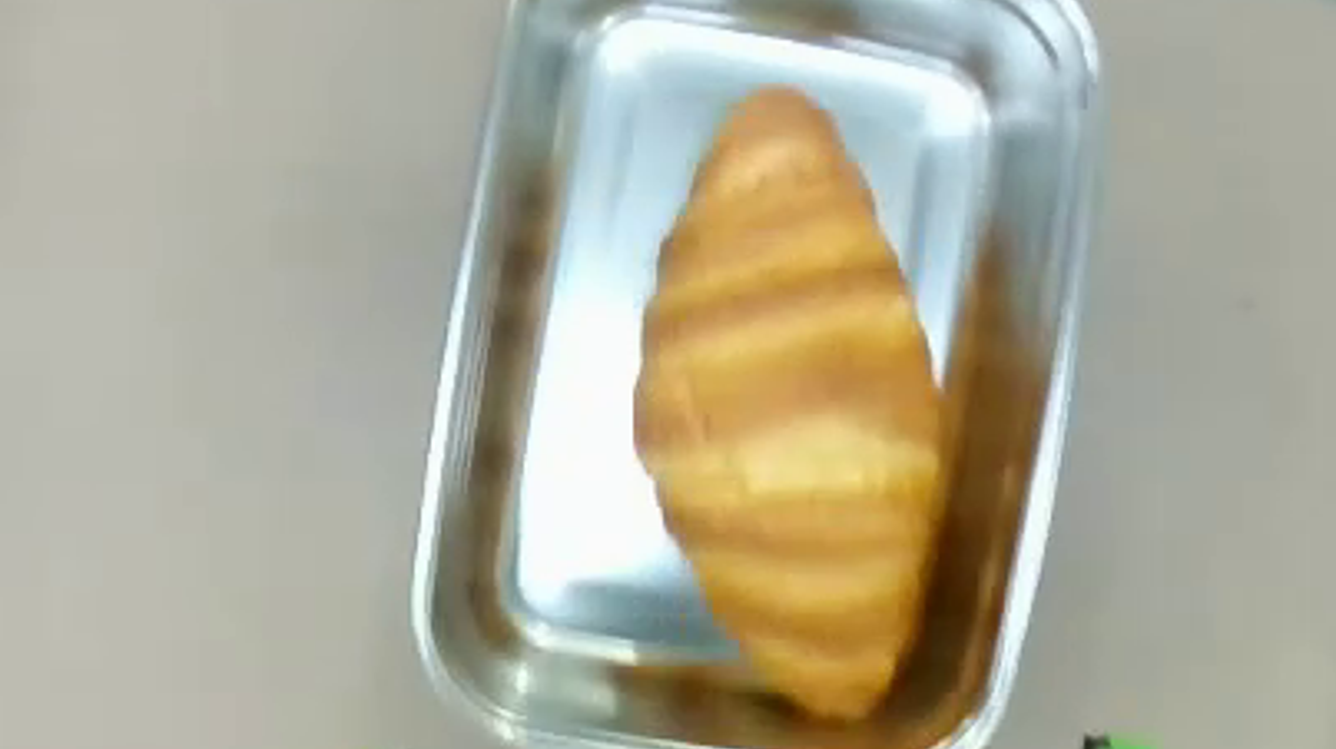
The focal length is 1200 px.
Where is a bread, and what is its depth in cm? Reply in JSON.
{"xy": [787, 392], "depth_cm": 24.7}
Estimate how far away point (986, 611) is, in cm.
25.7
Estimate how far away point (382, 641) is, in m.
0.294
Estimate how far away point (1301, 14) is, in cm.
29.9
